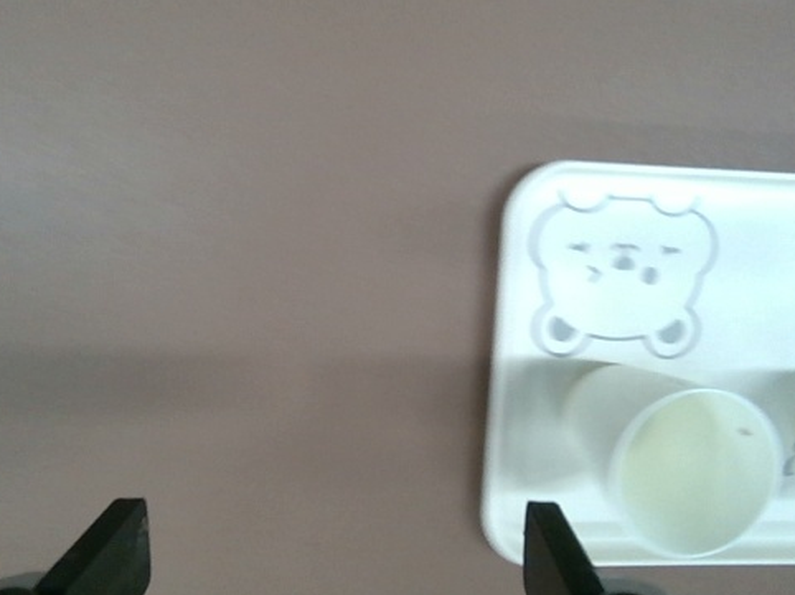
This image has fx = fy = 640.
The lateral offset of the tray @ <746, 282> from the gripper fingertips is 8 in to the right.
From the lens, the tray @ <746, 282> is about 14 in away.
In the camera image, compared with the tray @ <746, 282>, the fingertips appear lower.
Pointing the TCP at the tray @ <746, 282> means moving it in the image up.
